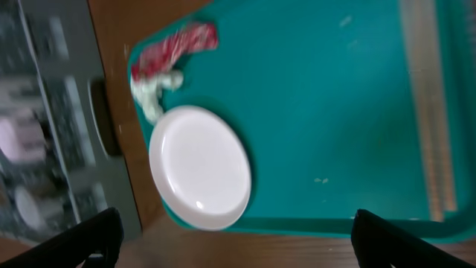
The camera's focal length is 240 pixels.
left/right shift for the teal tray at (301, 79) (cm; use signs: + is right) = 7.3
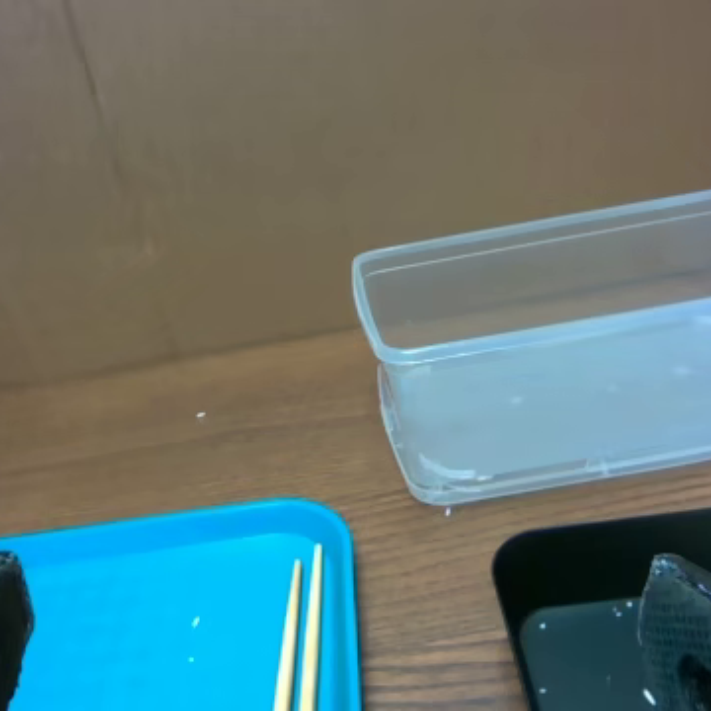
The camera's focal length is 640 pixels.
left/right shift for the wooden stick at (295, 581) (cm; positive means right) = -2.1
